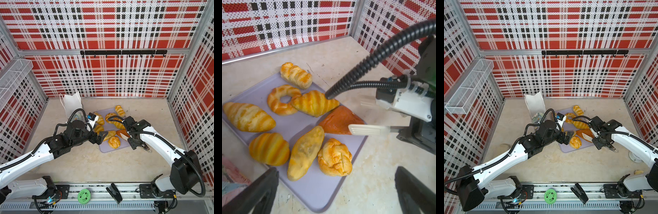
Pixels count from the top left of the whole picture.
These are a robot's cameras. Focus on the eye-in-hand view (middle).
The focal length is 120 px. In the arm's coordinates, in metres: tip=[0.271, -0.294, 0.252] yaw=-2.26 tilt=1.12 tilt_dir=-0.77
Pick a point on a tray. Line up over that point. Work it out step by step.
Tray: at (316, 191)
Where the gripper would land: (317, 194)
Offset right in the picture: about -0.002 m
Offset up in the picture: about 0.007 m
Picture right, in the arm's axes = (cos(yaw), sin(yaw)) = (cos(-2.26), sin(-2.26)) = (-0.636, -0.772)
Picture up, in the arm's axes = (-sin(yaw), cos(yaw)) = (0.772, -0.636)
Move = offset right * picture right + offset up * picture up = -0.002 * (-0.636, -0.772) + 0.007 * (0.772, -0.636) = (0.007, -0.003) m
New position = tip + move = (0.271, -0.294) + (0.007, -0.003) = (0.278, -0.297) m
Length of the move = sqrt(0.007^2 + (-0.003)^2) = 0.008 m
Lined up before the move (within 0.02 m)? 0.008 < 0.02, so yes
